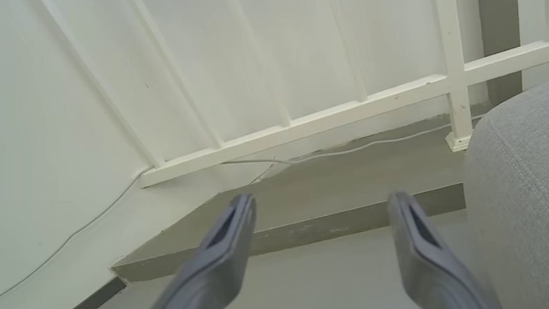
| nearest pick (pixel (217, 174), pixel (59, 126)) | Pixel (59, 126). |
| viewer distance to pixel (262, 276) | 79.8 centimetres. |
| pixel (510, 174)/pixel (407, 23) farther from lens | Pixel (407, 23). |
| camera range to pixel (32, 110) | 83.4 centimetres. |
| pixel (476, 9) depth (from camera) | 84.0 centimetres. |
| pixel (217, 174) to pixel (476, 9) straight line | 87.8 centimetres. |
| estimated 3D distance, pixel (407, 23) to pixel (59, 126) | 92.6 centimetres. |
